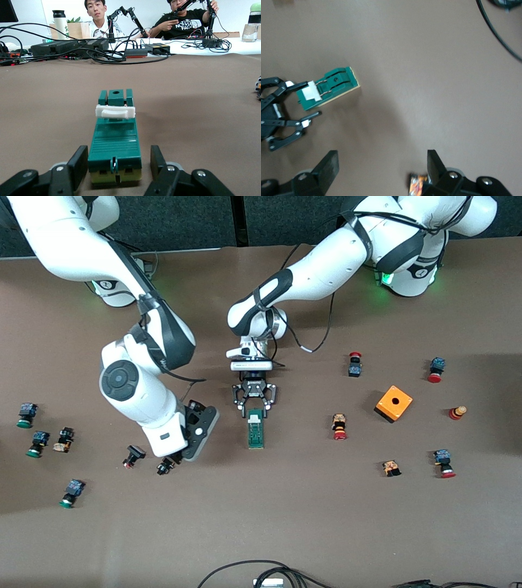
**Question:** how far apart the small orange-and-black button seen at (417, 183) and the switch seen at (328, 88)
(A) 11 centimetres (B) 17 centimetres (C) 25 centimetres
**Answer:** C

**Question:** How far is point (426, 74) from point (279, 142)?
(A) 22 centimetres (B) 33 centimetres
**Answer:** B

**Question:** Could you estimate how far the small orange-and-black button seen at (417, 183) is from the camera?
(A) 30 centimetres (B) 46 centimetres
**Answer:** A

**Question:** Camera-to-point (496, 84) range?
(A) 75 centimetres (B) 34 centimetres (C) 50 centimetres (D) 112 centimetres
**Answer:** B

